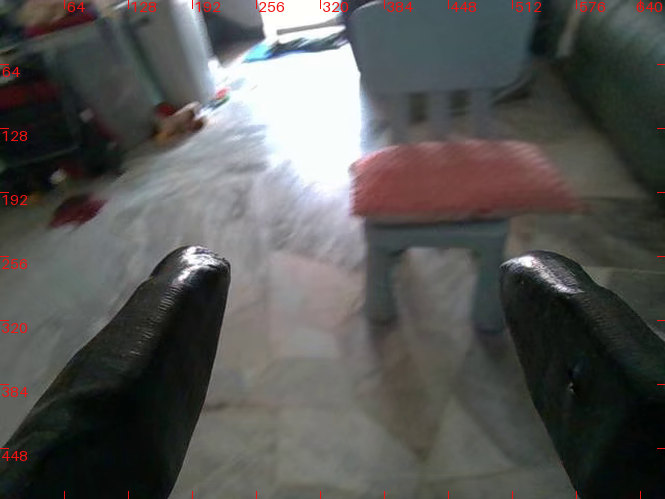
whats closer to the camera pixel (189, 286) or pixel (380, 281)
Pixel (189, 286).
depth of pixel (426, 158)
Around 90.4 cm.
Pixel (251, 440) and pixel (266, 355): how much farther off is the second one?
Around 15.2 cm.
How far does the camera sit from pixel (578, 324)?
Around 7.1 cm.
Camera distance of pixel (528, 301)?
Around 9.0 cm.
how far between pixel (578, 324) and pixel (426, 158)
Around 87.0 cm.
